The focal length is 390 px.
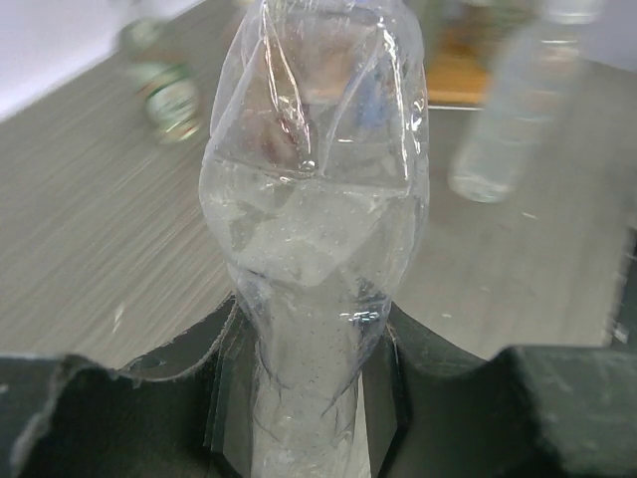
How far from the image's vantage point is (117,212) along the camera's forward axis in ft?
1.337

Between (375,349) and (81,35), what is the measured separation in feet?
2.211

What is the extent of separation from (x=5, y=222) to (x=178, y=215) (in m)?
0.177

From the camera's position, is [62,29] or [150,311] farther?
[62,29]

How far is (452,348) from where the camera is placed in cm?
8.4

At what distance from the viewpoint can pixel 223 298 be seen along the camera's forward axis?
355 mm

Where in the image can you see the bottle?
(314, 198)

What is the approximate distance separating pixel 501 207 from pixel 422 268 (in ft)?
0.408

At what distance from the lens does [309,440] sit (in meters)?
0.107

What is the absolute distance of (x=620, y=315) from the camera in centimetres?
35.3

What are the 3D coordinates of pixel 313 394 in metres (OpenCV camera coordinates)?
(-0.002, 0.039, 0.099)

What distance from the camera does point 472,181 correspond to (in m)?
0.412

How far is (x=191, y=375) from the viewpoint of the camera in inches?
2.38

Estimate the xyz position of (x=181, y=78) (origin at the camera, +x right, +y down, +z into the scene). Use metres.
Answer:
(-0.146, -0.173, 0.411)

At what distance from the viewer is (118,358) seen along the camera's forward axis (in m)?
0.322

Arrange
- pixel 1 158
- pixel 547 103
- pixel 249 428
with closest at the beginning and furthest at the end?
pixel 249 428, pixel 547 103, pixel 1 158

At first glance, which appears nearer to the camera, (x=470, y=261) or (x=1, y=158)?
(x=470, y=261)

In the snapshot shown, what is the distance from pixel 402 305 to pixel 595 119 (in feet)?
1.288
